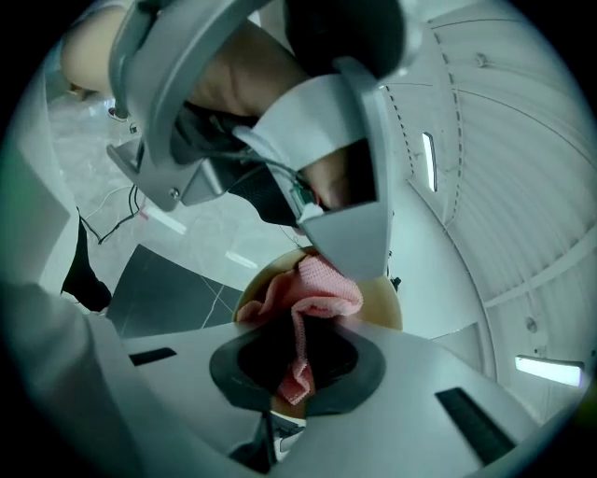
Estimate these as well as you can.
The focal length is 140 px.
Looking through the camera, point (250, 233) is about 1.54m away.
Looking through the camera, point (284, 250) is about 1.93m away.
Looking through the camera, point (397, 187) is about 3.57m away.
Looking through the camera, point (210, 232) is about 1.12m away.
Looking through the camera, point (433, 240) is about 2.46m away.
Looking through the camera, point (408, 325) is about 2.07m away.
